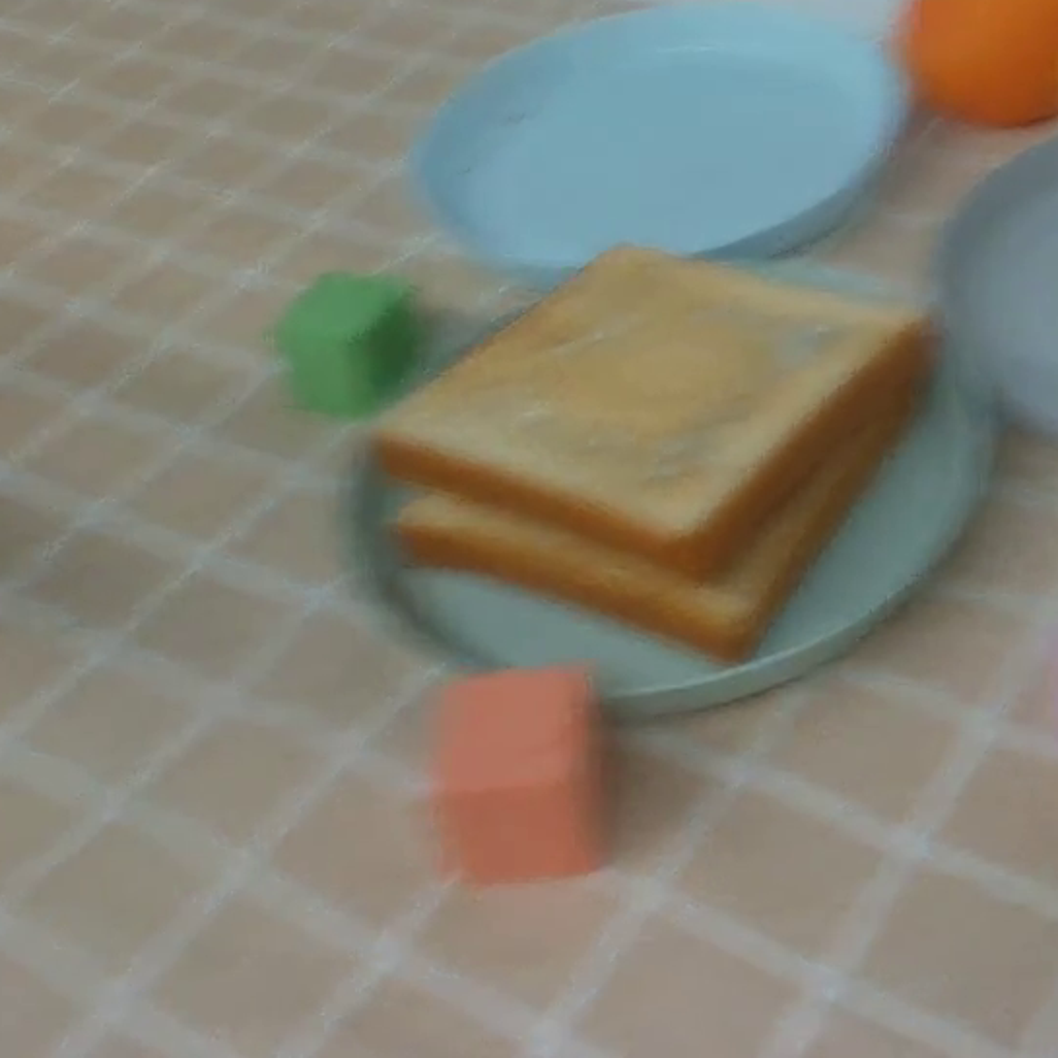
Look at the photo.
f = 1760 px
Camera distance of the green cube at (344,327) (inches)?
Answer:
22.3in
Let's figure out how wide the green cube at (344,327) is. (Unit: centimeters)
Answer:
4.5cm
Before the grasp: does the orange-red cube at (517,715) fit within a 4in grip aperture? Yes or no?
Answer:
yes
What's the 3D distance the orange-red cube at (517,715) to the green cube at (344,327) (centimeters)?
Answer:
18.6cm
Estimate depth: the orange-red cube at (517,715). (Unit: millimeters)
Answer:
421mm
